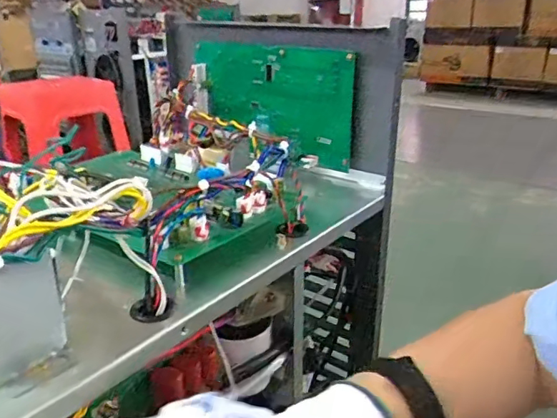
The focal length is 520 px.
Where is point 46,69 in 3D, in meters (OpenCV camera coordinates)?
(-1.091, -0.658, 2.436)

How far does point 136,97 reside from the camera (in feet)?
7.323

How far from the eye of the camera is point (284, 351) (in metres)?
0.464

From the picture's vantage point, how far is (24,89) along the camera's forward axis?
5.193 feet

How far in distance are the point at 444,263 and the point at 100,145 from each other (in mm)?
1333

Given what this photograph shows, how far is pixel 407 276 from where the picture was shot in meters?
2.035

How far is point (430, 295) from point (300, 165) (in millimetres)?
1660

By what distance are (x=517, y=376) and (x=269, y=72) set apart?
0.401 metres

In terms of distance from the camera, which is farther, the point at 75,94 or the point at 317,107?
the point at 75,94

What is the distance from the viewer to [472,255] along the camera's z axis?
77.33 inches

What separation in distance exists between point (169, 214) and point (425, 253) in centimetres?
171.8

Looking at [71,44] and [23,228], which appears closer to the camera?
[23,228]

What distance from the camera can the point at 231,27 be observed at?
0.611 meters

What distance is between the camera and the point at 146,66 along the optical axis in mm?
2100

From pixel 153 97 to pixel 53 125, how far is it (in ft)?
2.194

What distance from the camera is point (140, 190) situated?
0.326 metres

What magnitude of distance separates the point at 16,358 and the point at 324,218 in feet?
1.139

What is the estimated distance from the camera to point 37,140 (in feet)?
5.300

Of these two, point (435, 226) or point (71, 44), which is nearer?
point (435, 226)

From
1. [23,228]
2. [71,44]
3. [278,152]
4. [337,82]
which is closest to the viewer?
[23,228]

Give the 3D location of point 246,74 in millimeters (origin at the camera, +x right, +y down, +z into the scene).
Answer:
(-38, -161, 619)

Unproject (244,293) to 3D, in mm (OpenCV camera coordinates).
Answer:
(-25, 63, 384)

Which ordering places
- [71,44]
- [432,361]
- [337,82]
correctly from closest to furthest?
[432,361] < [337,82] < [71,44]
